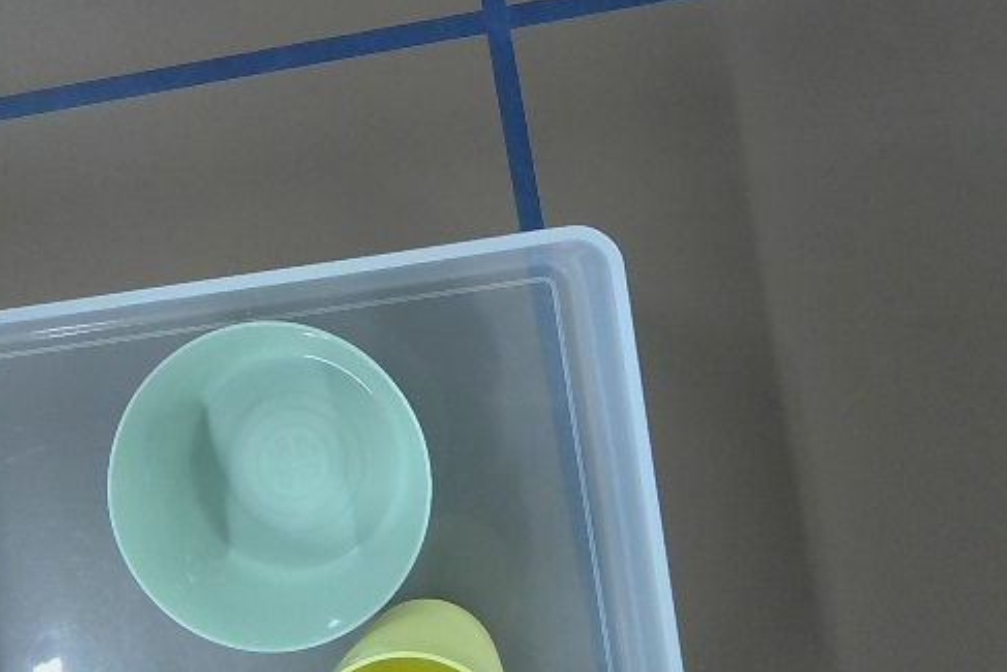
How broad is the bowl at column 271, row 468?
4.9 inches
